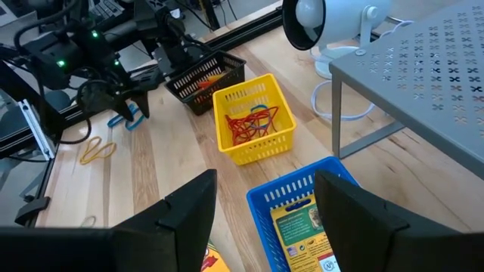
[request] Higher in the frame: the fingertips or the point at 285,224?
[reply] The fingertips
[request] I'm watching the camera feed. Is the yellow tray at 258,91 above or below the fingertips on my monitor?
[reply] Above
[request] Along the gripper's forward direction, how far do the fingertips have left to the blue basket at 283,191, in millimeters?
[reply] 156
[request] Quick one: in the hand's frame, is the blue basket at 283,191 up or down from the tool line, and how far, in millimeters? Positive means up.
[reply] -109
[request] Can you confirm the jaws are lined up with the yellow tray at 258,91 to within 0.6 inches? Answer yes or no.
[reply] No
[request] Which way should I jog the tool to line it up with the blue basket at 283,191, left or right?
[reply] right
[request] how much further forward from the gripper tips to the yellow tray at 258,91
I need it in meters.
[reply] 0.361
